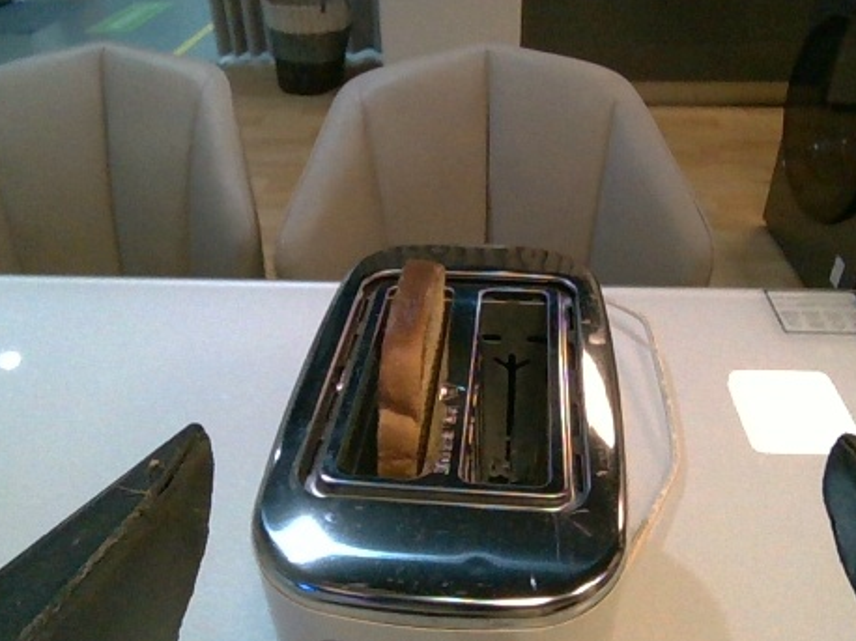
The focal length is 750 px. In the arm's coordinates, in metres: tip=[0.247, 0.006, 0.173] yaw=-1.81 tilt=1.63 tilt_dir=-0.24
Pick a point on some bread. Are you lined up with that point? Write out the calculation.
Bread: pixel (410, 365)
Where the gripper would land if it went straight down: below the picture
Offset right in the picture ≈ -0.030 m
Offset up in the picture ≈ 0.181 m
Picture right, in the arm's axes = (cos(yaw), sin(yaw)) = (cos(-1.81), sin(-1.81)) = (-0.237, -0.972)
Picture up, in the arm's axes = (-sin(yaw), cos(yaw)) = (0.972, -0.237)
Move = offset right · picture right + offset up · picture up = -0.030 · (-0.237, -0.972) + 0.181 · (0.972, -0.237) = (0.183, -0.014) m
Target = tip + move = (0.247, 0.006) + (0.183, -0.014) = (0.430, -0.008) m
Length of the move = √(0.183² + (-0.014)²) = 0.184 m
Lined up (within 0.02 m)? 0.184 ≥ 0.02, so no
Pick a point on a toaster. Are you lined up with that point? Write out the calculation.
Toaster: pixel (447, 554)
Where the gripper would land if it went straight down: below the picture
Offset right in the picture ≈ -0.015 m
Offset up in the picture ≈ 0.115 m
Picture right, in the arm's axes = (cos(yaw), sin(yaw)) = (cos(-1.81), sin(-1.81)) = (-0.237, -0.972)
Picture up, in the arm's axes = (-sin(yaw), cos(yaw)) = (0.972, -0.237)
Move = offset right · picture right + offset up · picture up = -0.015 · (-0.237, -0.972) + 0.115 · (0.972, -0.237) = (0.115, -0.013) m
Target = tip + move = (0.247, 0.006) + (0.115, -0.013) = (0.362, -0.007) m
Length of the move = √(0.115² + (-0.013)²) = 0.116 m
Lined up (within 0.02 m)? 0.116 ≥ 0.02, so no
